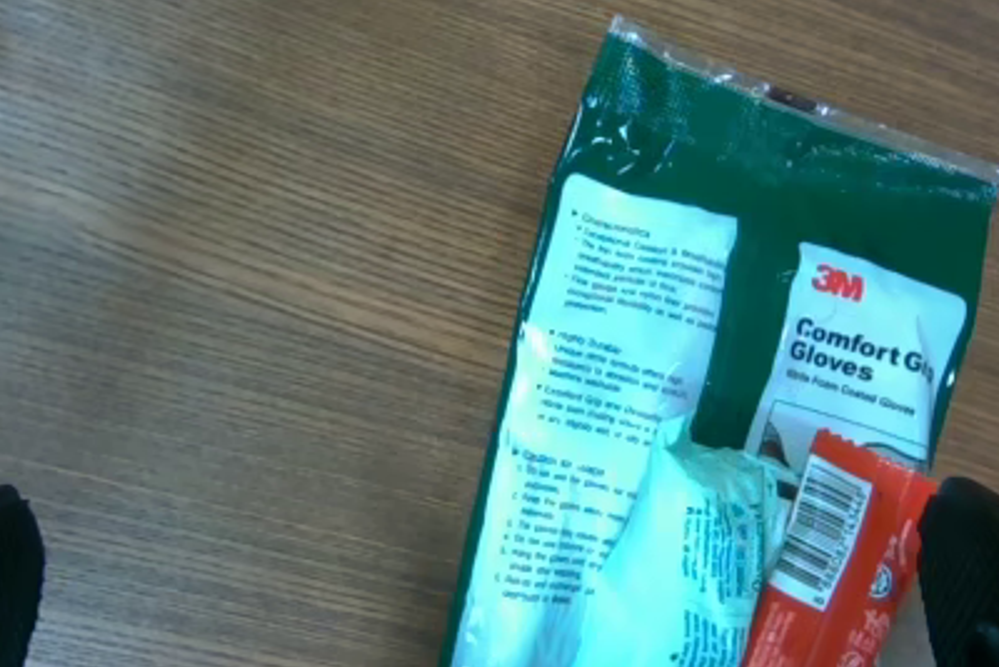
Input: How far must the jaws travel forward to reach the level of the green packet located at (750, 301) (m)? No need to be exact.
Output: 0.13
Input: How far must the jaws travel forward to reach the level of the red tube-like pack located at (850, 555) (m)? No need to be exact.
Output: 0.07
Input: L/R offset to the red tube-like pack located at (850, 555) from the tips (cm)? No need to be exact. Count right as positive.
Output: +8
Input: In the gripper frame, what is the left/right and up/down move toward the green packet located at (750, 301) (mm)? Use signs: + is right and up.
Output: (+72, -44)
